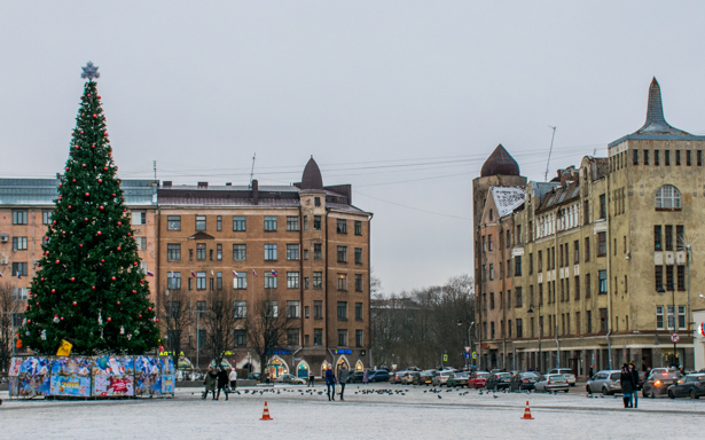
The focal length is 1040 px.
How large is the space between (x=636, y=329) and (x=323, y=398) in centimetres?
3631

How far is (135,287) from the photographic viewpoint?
49044 mm

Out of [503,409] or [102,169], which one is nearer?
[503,409]

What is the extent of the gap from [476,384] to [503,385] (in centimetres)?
452

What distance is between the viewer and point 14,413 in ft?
118

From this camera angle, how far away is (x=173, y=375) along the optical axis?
51.8 meters

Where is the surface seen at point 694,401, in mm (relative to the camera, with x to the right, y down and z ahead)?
(14827, 7888, 44864)

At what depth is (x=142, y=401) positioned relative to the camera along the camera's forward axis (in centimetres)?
4625

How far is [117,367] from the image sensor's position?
48152mm

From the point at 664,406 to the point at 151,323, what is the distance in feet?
79.6

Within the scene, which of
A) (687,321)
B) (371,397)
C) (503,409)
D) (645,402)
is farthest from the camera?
(687,321)

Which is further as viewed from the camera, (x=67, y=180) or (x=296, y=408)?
(x=67, y=180)

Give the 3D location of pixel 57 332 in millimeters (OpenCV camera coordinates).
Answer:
(-13474, 5166, 47351)

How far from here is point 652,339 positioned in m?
77.6

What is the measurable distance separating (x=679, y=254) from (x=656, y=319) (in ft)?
17.4

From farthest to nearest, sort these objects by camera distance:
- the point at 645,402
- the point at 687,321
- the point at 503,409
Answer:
1. the point at 687,321
2. the point at 645,402
3. the point at 503,409

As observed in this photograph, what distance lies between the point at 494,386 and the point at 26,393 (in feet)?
103

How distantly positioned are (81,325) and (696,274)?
49.8 m

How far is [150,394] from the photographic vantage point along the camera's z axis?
49.5 meters

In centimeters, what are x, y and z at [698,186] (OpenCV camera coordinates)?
(2654, -257, 8000)

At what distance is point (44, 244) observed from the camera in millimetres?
49692

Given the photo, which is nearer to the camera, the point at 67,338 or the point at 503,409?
the point at 503,409

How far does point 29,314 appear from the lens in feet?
158
